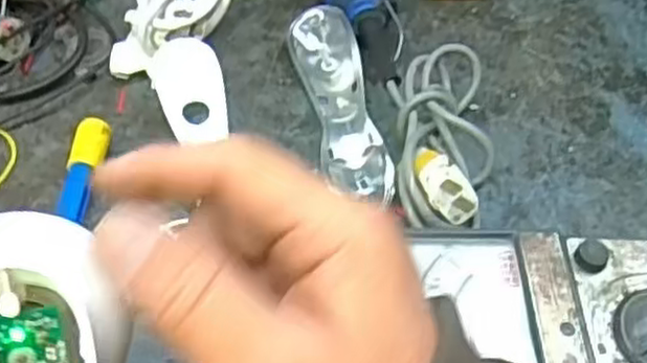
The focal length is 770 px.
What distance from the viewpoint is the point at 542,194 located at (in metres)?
0.46

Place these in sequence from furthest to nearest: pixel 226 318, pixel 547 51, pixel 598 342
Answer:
1. pixel 547 51
2. pixel 598 342
3. pixel 226 318

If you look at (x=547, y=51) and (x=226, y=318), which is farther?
(x=547, y=51)

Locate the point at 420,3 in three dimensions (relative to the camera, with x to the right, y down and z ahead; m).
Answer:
(0.071, -0.130, 0.565)

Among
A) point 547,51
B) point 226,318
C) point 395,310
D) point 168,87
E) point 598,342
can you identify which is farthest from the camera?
point 547,51

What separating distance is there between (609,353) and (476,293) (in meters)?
0.07

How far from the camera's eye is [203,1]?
0.51 meters

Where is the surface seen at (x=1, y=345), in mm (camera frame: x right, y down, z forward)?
(-103, 52, 245)

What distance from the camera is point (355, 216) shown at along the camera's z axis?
221mm

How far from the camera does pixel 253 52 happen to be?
53.4 cm

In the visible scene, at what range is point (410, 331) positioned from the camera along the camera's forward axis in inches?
8.45

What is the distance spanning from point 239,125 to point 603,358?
260mm

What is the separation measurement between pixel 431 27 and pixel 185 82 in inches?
7.22

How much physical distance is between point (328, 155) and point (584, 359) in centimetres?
18.8

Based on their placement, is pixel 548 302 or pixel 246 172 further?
pixel 548 302

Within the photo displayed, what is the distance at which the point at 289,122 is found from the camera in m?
0.49

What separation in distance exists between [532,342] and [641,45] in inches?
11.31

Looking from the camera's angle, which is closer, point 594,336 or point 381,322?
point 381,322

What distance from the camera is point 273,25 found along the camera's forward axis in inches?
21.69

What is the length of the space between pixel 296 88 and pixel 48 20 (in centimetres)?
17.6

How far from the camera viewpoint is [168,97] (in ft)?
1.57

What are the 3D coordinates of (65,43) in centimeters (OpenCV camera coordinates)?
(-17.9, -9.6, 53.7)

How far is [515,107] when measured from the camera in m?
0.50
